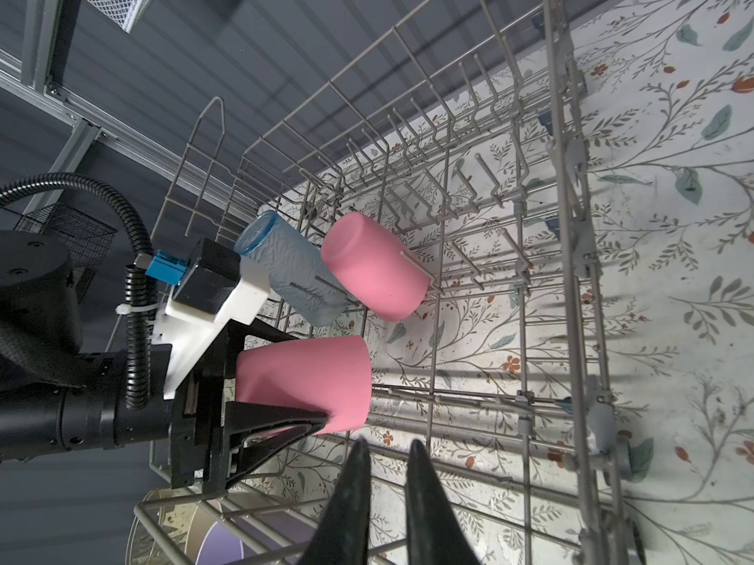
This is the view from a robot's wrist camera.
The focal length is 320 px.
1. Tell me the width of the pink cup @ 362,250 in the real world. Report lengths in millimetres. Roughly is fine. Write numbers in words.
Sixty-nine millimetres.
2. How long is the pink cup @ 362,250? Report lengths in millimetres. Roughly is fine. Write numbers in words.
One hundred eighteen millimetres.
